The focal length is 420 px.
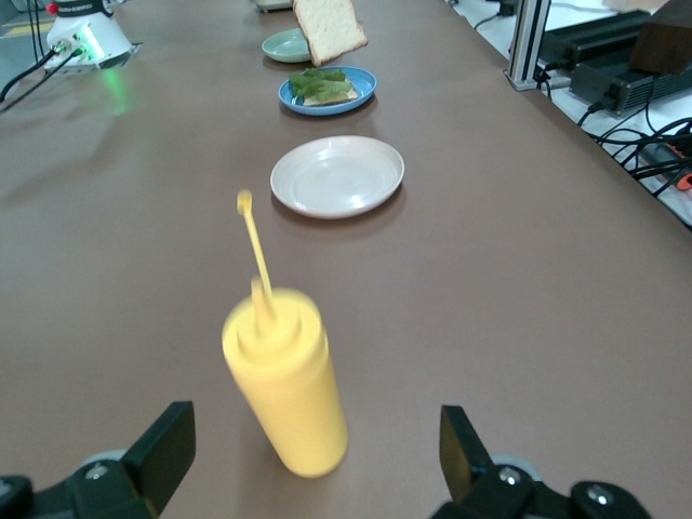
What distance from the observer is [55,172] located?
29.19 inches

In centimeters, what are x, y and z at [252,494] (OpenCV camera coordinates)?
(-7.7, 18.8, 33.5)

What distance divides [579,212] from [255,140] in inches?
21.08

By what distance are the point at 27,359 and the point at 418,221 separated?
0.482 m

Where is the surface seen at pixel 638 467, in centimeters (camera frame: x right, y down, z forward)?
(22.5, 16.0, 32.2)

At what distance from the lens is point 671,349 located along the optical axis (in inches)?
15.27

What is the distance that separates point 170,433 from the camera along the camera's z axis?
0.423ft

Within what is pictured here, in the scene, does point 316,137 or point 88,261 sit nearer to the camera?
point 88,261

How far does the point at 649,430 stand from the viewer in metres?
0.339

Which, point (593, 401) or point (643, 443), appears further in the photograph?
point (593, 401)

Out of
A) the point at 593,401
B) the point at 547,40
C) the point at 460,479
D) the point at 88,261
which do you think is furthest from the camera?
the point at 547,40

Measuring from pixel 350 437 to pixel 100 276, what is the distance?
39.2 centimetres

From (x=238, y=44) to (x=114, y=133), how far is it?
1.643ft

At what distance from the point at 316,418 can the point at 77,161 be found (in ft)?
2.429

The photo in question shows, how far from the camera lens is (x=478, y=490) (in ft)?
0.324

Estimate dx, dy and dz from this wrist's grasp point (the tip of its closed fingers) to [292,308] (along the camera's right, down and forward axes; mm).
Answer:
(-23, -31, 91)

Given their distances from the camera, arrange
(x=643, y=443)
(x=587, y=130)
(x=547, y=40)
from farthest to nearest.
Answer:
(x=547, y=40)
(x=587, y=130)
(x=643, y=443)

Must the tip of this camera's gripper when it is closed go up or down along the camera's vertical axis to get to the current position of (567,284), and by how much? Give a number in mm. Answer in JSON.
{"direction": "up", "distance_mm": 34}

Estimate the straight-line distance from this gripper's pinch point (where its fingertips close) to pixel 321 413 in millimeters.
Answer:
123

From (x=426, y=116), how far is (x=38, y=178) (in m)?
0.699

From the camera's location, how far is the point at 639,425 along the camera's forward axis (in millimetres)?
343

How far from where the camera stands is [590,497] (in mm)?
94

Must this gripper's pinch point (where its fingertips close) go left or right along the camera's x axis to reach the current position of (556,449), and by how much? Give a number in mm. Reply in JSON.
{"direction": "right", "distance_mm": 179}

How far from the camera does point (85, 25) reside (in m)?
1.072

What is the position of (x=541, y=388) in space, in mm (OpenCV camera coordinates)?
(173, 114, 373)

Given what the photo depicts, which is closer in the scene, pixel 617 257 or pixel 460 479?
pixel 460 479

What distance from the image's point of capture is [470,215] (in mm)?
550
